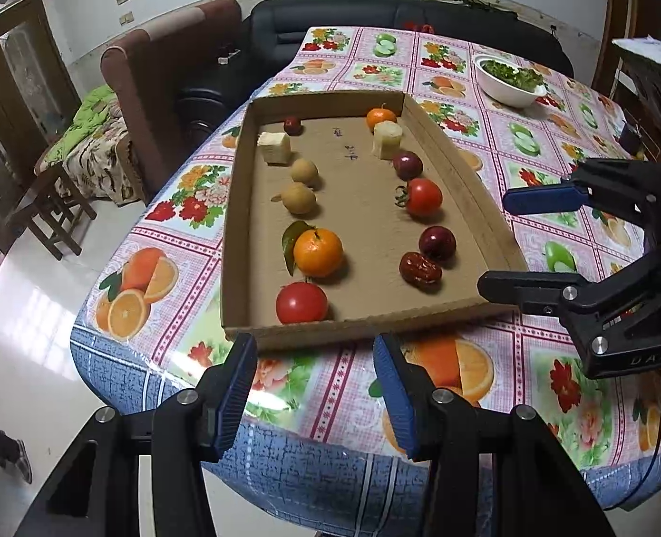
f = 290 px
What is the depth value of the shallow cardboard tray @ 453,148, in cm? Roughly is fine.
26 centimetres
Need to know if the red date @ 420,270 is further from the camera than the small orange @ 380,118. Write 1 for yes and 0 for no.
0
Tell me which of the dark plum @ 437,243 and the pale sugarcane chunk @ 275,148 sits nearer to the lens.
The dark plum
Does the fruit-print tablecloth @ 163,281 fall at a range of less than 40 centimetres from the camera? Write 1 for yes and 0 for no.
1
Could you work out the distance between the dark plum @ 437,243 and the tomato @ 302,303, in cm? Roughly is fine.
11 centimetres
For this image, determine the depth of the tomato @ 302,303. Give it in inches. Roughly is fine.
7 inches
